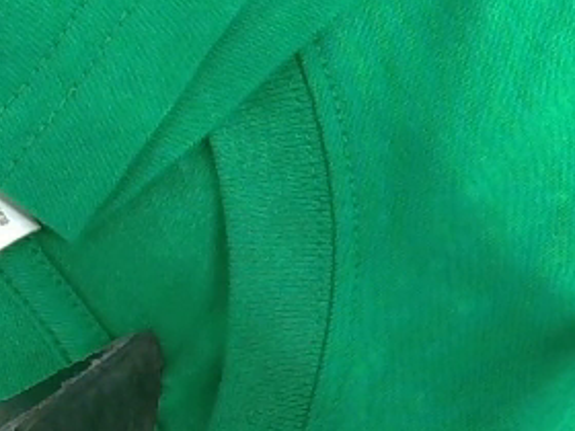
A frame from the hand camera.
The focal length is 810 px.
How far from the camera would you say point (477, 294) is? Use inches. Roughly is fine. ~6in
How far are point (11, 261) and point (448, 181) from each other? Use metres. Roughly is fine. ~0.08m
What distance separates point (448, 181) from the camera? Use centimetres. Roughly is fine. ~14cm
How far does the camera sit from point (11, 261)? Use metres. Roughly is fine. ~0.15m
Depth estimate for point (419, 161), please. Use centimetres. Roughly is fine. ~14cm
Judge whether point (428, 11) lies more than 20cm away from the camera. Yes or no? no
